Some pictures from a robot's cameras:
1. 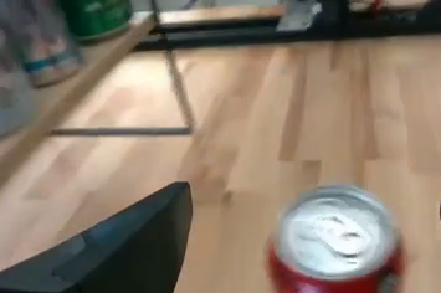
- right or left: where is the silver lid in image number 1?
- right
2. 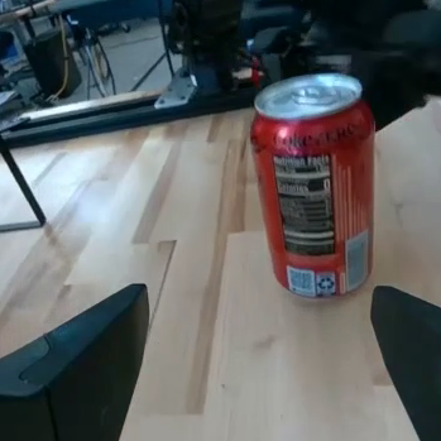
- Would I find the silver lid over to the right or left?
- right
